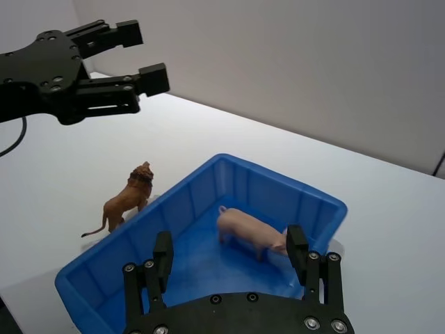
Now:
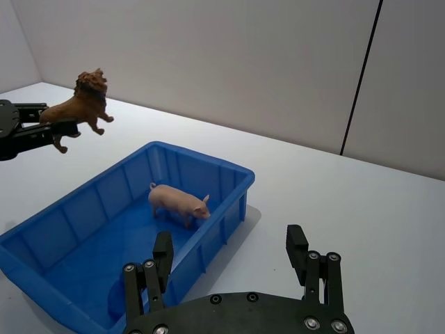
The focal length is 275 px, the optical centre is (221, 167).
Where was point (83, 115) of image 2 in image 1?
moved
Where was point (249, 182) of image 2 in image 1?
[341, 219]
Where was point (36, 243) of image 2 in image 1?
[100, 273]
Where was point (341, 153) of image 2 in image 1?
[434, 173]
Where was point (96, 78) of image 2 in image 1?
moved
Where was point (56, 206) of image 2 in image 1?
[121, 232]
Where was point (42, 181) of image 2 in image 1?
[99, 186]
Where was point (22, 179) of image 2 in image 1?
[79, 182]
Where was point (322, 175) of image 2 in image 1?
[414, 202]
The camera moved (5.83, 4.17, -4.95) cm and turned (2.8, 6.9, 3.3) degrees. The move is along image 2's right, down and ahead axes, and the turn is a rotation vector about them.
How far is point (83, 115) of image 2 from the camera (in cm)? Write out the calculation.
Same point in image 1: it moved, so can't triangulate
Depth by eye ≈ 31.0 cm
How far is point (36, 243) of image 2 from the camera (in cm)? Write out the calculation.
Same point in image 1: (100, 273)
Lens distortion: small
Without the rotation = (100, 273) rotated by (-2.8, -6.9, -3.3) degrees = (62, 305)
Disparity in y = 305 - 243 = 62 px
Pixels from centre = 305 - 167 = 138 px
Depth = (focal length · move down - pixels from centre · move ahead) / disparity = (275 · 4.17 - 138 · (-4.95)) / 62 = (1146.75 - (-683.1)) / 62 = 1829.85 / 62 = 29.5 cm
